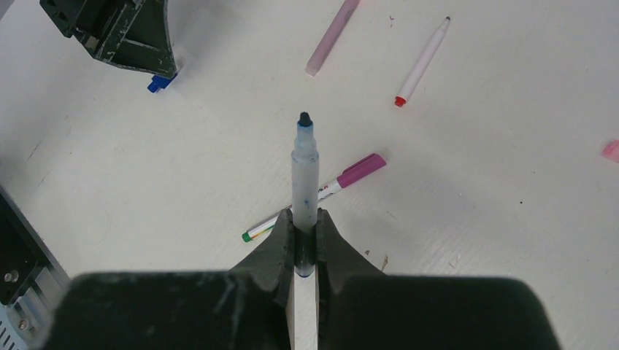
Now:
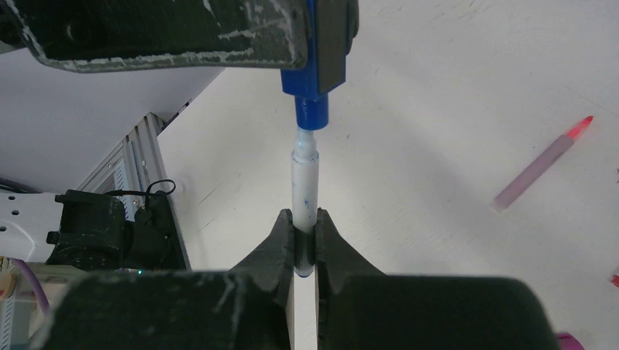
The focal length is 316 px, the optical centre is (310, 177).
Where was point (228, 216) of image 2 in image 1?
[65, 162]
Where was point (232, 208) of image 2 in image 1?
[67, 153]
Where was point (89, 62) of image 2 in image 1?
moved
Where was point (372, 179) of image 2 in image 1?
[204, 79]
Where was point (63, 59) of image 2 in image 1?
moved
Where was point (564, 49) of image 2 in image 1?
out of view
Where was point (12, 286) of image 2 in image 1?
out of view
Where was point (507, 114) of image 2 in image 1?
out of view
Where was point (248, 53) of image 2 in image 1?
moved
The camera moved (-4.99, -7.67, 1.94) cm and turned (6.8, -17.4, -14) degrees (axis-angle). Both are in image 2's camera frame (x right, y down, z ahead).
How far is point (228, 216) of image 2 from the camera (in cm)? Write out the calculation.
Match in image 1: (65, 162)
Lens distortion: small
Without the rotation = (65, 162) rotated by (-6.8, 17.4, 14) degrees = (198, 160)
Parallax in y = 160 - 216 = -56 px
Pixels from centre = 160 - 177 = -17 px
Depth = (focal length * move down - pixels from centre * move ahead) / parallax = (316 * (-7.67) - (-17) * 1.94) / (-56) = (-2423.72 - (-32.98)) / (-56) = -2390.74 / (-56) = 42.7 cm
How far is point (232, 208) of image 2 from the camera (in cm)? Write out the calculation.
Match in image 1: (67, 153)
Lens distortion: small
Without the rotation = (67, 153) rotated by (-6.8, 17.4, 14) degrees = (201, 153)
Parallax in y = 153 - 208 = -55 px
Pixels from centre = 153 - 177 = -24 px
Depth = (focal length * move down - pixels from centre * move ahead) / parallax = (316 * (-7.67) - (-24) * 1.94) / (-55) = (-2423.72 - (-46.56)) / (-55) = -2377.16 / (-55) = 43.2 cm
